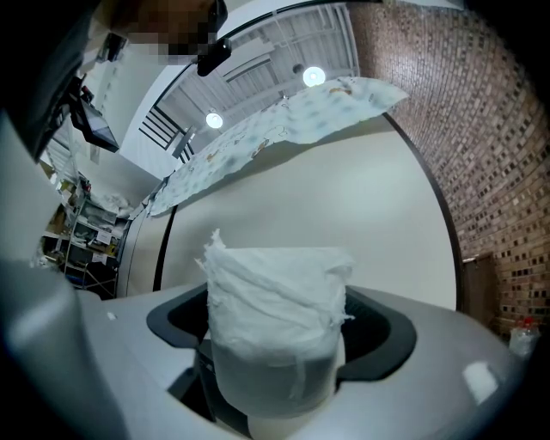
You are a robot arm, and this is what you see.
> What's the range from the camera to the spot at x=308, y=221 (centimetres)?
21.2
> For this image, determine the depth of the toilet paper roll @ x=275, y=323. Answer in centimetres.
6.0
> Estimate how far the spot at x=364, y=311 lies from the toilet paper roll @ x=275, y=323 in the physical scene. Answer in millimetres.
50
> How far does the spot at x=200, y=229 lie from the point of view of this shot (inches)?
14.4
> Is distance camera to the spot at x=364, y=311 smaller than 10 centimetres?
Yes
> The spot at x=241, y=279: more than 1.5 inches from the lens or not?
Yes
